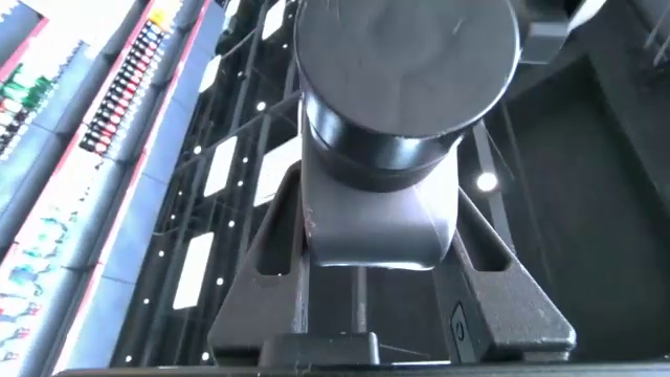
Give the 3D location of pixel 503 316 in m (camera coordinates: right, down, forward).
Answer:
(0.035, 0.027, 0.071)

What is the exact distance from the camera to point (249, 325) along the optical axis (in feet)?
0.23

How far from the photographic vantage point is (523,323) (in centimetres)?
7.0

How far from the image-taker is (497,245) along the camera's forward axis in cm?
8.7

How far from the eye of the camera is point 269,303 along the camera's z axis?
0.08 m

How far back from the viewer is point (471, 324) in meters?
0.08

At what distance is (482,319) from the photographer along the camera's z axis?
0.07m

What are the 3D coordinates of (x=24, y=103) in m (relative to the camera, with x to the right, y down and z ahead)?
(-2.249, -0.614, 2.470)

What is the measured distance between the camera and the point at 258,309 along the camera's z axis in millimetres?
74

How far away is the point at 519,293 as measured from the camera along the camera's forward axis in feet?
0.25

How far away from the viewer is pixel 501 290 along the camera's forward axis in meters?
0.08

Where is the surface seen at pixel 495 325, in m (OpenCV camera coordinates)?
(0.033, 0.028, 0.070)
